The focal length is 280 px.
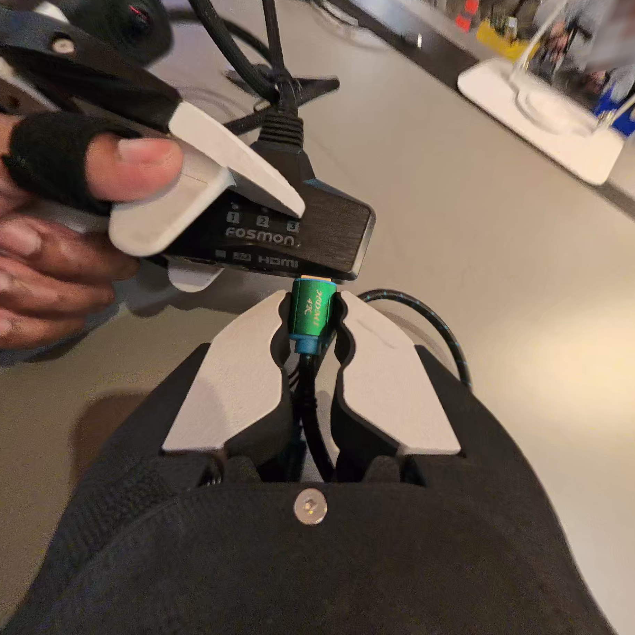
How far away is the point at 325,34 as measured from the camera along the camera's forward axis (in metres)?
0.342

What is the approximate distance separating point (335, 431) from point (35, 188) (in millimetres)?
126

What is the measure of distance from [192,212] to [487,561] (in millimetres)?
121

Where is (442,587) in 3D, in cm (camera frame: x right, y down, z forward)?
(1.8, 4.0, 4.2)

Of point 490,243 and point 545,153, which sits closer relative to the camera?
point 490,243

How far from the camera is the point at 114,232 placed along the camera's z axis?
0.099 m

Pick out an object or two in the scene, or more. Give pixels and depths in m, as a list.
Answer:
- grey table (487, 269): 0.243 m
- green plug (311, 312): 0.120 m

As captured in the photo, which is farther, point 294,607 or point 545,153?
point 545,153

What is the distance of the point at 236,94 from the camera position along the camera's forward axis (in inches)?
10.33

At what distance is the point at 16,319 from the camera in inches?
4.48

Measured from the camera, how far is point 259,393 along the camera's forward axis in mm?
77

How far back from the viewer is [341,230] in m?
0.123

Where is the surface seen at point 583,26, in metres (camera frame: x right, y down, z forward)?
(1.453, -1.593, 1.507)

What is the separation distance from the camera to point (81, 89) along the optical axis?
94mm

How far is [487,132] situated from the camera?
1.086 ft

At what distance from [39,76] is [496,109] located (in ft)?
1.476

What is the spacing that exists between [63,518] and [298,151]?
145 mm

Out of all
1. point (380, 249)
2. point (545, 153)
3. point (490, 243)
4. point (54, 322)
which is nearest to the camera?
point (54, 322)
